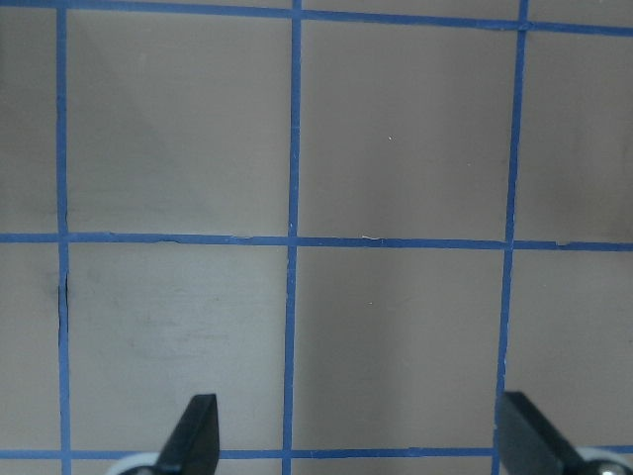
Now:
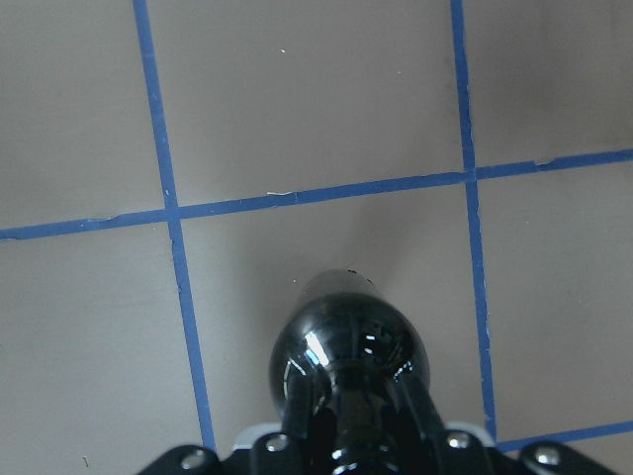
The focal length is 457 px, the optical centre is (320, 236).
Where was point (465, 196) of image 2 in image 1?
[503, 259]
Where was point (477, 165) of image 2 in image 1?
[514, 238]
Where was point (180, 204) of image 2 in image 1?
[299, 235]
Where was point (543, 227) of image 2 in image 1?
[556, 290]
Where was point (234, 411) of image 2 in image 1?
[311, 393]
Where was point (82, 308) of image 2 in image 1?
[214, 300]
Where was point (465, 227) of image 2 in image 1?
[500, 282]
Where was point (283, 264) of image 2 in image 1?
[364, 289]
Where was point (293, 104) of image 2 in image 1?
[391, 176]
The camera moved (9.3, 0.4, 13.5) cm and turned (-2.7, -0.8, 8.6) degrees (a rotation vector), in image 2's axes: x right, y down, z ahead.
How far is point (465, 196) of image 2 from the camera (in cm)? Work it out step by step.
In image 1: (503, 259)
Lens distortion: small
Without the rotation = (503, 259) rotated by (2.7, 0.8, -8.6) degrees = (510, 209)
Shift in x = 510 - 465 = 45 px
Pixels from centre = 510 - 320 = 190 px
Depth = (focal length * move right - pixels from centre * move ahead) / shift = (457 * 9.3 - 190 * 13.5) / 45 = (4250.1 - 2565) / 45 = 1685.1 / 45 = 37.4 cm
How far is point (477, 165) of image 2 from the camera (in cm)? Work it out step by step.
In image 1: (514, 238)
Lens distortion: small
Without the rotation = (514, 238) rotated by (2.7, 0.8, -8.6) degrees = (519, 187)
Shift in x = 519 - 477 = 42 px
Pixels from centre = 519 - 320 = 199 px
Depth = (focal length * move right - pixels from centre * move ahead) / shift = (457 * 9.3 - 199 * 13.5) / 42 = (4250.1 - 2686.5) / 42 = 1563.6 / 42 = 37.2 cm
